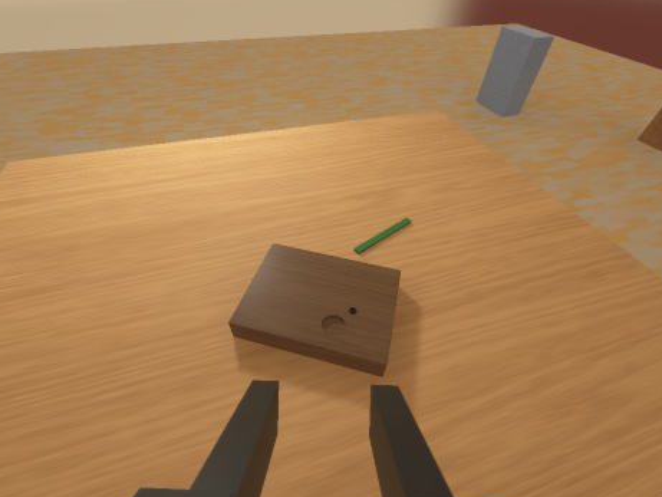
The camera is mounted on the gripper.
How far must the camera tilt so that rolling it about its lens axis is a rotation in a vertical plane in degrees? 45
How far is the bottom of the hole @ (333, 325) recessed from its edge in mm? 7
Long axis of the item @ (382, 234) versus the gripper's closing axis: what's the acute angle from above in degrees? 41
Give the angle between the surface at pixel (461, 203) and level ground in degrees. 0
